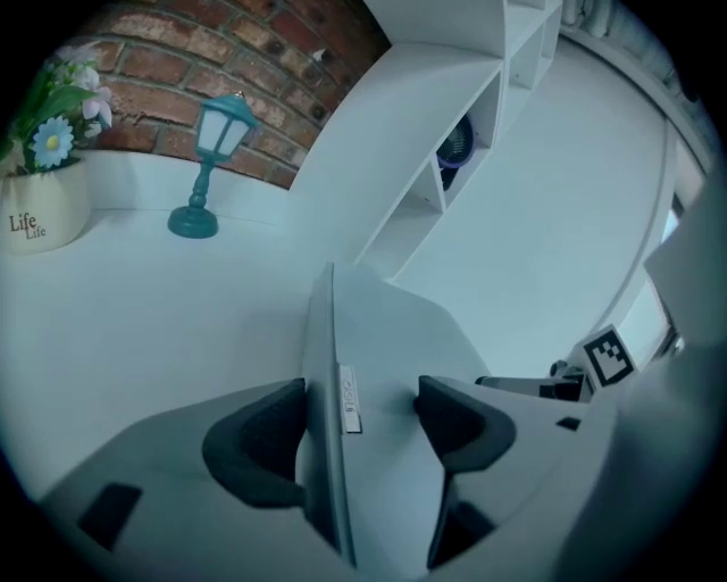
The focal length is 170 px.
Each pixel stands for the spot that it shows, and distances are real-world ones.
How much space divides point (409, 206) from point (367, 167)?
10.26 inches

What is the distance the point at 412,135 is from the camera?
0.628 ft

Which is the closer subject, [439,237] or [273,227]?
[273,227]

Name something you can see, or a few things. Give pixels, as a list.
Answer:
- slab (382,341)

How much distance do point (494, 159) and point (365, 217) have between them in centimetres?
52.5

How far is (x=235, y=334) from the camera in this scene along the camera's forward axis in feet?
0.445

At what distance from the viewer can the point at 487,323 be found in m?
0.474

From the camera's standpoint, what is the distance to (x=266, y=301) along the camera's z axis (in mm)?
188

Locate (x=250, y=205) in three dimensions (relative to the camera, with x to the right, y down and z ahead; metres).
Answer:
(-0.220, -0.168, 0.278)

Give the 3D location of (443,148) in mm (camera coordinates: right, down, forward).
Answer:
(163, -291, 270)

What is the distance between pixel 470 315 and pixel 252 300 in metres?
0.566

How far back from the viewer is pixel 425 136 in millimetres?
184

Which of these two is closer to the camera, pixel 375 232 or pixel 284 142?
pixel 375 232

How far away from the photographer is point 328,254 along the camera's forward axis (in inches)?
11.30

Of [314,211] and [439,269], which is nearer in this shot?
[314,211]

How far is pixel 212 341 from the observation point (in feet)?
0.381

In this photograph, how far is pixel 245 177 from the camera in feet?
0.781

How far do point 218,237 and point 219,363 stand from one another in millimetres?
200
